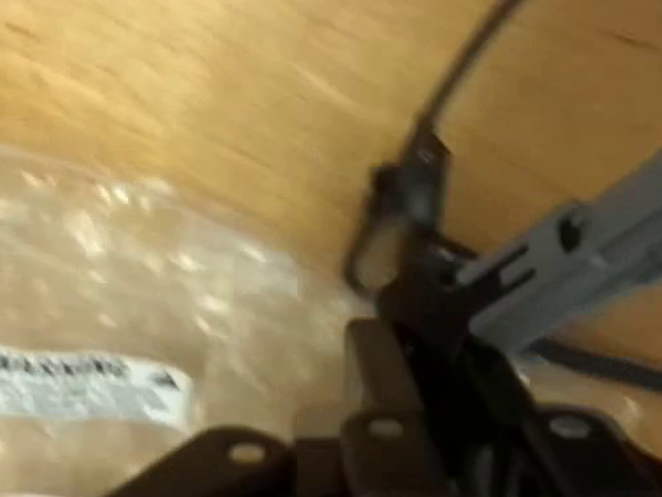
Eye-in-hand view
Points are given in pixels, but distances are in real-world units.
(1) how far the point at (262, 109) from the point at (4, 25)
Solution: Close to 92 millimeters.
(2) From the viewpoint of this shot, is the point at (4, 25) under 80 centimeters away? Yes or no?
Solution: yes
